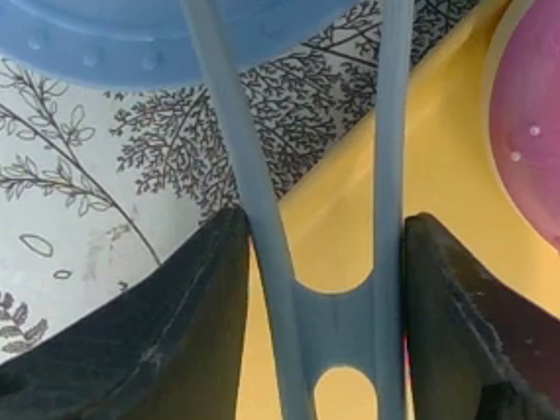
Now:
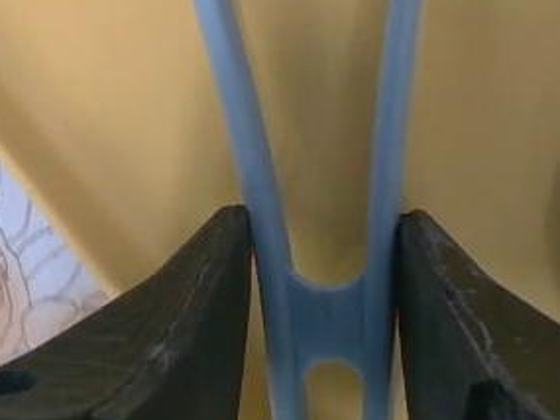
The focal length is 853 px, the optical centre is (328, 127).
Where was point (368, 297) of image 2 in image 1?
moved
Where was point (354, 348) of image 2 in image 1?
moved
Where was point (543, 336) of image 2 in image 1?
on the gripper
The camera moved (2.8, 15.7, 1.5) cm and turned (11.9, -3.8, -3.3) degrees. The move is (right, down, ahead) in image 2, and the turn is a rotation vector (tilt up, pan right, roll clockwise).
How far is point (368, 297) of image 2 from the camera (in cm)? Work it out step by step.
In image 1: it moved, so can't triangulate
Depth by eye ≈ 15.0 cm
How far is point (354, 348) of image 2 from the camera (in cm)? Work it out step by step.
In image 1: it moved, so can't triangulate
Depth by eye ≈ 15.2 cm
